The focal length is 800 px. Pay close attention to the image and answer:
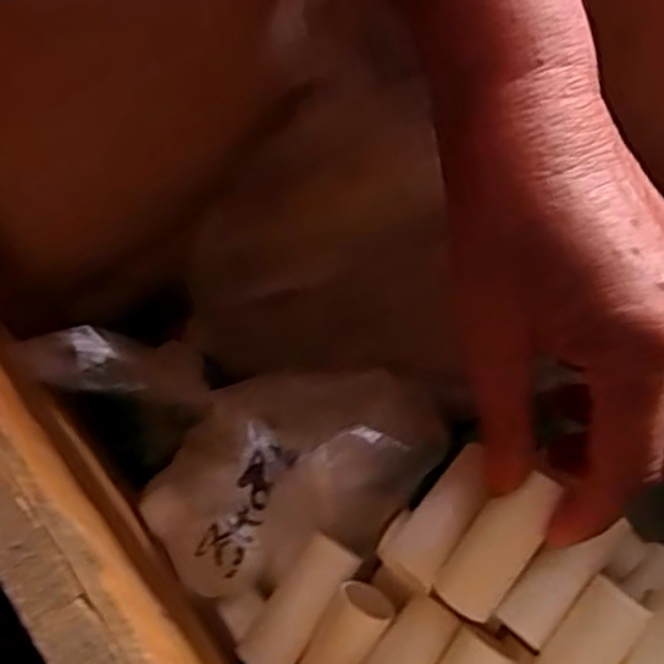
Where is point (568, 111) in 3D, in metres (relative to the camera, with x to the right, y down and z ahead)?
(0.065, -0.060, 0.221)

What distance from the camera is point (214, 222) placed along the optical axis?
40.5 cm

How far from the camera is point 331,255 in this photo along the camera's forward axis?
1.270 ft

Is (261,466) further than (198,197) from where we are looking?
No

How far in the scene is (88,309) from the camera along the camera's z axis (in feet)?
1.352

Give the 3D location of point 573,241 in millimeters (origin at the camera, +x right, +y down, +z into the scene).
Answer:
(64, -24, 212)

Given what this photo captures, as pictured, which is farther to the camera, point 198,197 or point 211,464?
point 198,197

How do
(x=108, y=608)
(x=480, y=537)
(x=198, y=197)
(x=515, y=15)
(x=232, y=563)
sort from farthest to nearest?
(x=198, y=197) > (x=232, y=563) > (x=480, y=537) > (x=515, y=15) > (x=108, y=608)

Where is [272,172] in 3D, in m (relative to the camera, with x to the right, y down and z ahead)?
(-0.028, -0.076, 0.390)

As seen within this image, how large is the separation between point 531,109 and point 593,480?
108mm

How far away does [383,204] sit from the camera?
0.370 m

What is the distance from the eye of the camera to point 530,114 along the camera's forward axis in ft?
0.716

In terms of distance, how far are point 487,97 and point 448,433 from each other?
0.140m

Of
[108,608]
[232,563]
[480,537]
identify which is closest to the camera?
[108,608]

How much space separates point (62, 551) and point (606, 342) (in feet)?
0.488

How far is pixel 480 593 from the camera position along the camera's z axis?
270mm

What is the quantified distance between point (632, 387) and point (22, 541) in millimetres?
161

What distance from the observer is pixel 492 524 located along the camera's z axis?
0.267 metres

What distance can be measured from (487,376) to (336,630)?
0.115 meters

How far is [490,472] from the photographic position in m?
0.264

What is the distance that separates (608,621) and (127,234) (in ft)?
0.924

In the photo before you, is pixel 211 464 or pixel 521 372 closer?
pixel 521 372

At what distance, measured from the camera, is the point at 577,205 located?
215mm
